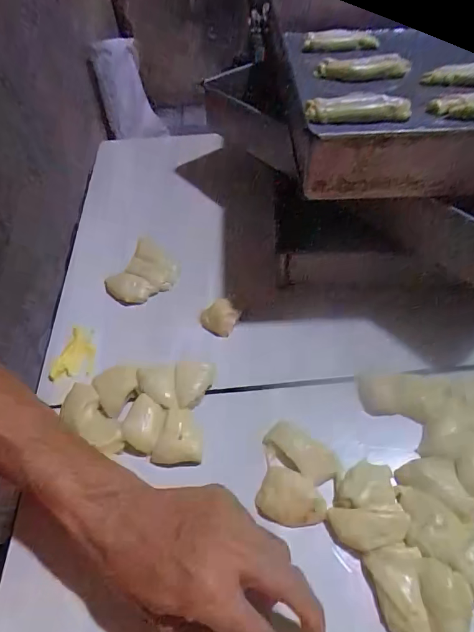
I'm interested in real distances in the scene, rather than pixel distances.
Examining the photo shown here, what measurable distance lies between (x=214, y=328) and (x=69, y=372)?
0.480ft

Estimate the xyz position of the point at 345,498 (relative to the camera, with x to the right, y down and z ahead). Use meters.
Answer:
(0.080, 0.134, 0.297)

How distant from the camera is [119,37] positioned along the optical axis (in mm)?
181

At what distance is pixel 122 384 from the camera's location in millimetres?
370

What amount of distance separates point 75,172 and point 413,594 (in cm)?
45.0

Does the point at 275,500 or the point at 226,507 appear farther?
the point at 275,500

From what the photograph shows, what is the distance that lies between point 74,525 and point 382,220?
342 mm

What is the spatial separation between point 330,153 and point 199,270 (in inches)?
10.23

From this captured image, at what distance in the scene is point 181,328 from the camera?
62.3 centimetres

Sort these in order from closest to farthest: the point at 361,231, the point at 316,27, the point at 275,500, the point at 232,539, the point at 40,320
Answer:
the point at 232,539
the point at 275,500
the point at 361,231
the point at 316,27
the point at 40,320

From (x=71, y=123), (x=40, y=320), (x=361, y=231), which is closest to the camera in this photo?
(x=71, y=123)

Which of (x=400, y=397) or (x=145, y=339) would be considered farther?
(x=145, y=339)

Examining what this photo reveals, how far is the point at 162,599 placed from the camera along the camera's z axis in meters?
0.221

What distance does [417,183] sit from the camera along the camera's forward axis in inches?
13.27

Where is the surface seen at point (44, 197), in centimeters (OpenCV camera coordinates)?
(-22.1, -13.6, 46.5)

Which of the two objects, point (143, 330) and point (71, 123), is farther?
point (143, 330)

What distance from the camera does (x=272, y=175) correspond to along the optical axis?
381 millimetres

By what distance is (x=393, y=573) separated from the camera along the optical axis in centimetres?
26.8

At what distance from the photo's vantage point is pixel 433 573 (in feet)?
0.861

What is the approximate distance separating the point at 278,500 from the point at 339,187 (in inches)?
10.06

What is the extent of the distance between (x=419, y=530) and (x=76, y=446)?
0.244m

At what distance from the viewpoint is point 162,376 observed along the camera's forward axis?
363 millimetres

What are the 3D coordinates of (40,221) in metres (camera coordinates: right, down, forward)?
(-0.244, -0.117, 0.503)
